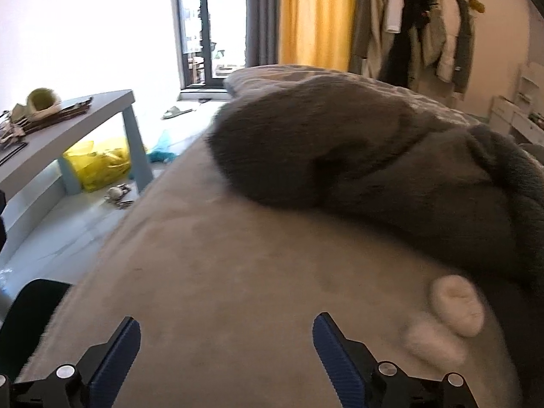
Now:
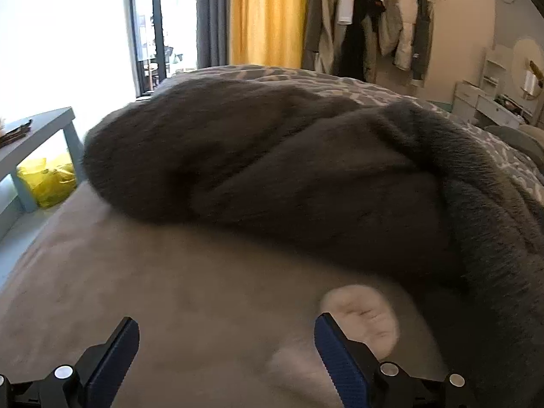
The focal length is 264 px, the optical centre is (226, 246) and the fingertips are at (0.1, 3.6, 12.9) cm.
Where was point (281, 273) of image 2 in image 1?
[397, 262]
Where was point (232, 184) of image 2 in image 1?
[377, 178]
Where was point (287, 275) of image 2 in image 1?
[401, 264]
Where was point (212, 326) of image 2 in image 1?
[353, 306]
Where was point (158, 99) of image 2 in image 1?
[304, 88]
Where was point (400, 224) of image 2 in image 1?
[486, 227]
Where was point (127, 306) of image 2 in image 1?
[271, 286]
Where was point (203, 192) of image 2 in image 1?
[346, 182]
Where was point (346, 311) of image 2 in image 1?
[452, 295]
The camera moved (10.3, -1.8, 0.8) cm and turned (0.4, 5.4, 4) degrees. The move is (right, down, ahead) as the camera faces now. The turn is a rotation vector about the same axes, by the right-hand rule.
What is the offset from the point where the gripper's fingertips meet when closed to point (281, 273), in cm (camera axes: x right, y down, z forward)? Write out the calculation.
Same point in image 1: (397, 262)
Lens distortion: too large to triangulate
Depth by eye ≈ 23.5 cm
Right of the camera = (x − centre x) × depth ÷ focal length = (281 − 226) × 23.5 ÷ 264 = 4.9 cm
Down from the camera = (y − centre y) × depth ÷ focal length = (273 − 246) × 23.5 ÷ 264 = 2.4 cm
Offset = (right, down, depth) − fingertips = (4.9, 2.4, 23.5) − (0.1, 3.6, 12.9) = (4.8, -1.2, 10.6) cm
Between the fingers? no
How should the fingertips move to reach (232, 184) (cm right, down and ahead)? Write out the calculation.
Same point in image 1: (377, 178)
Lens distortion: too large to triangulate
Depth by eye ≈ 20.0 cm
Right of the camera = (x − centre x) × depth ÷ focal length = (232 − 226) × 20.0 ÷ 264 = 0.5 cm
Down from the camera = (y − centre y) × depth ÷ focal length = (184 − 246) × 20.0 ÷ 264 = -4.7 cm
Offset = (right, down, depth) − fingertips = (0.5, -4.7, 20.0) − (0.1, 3.6, 12.9) = (0.4, -8.3, 7.1) cm
Between the fingers? no
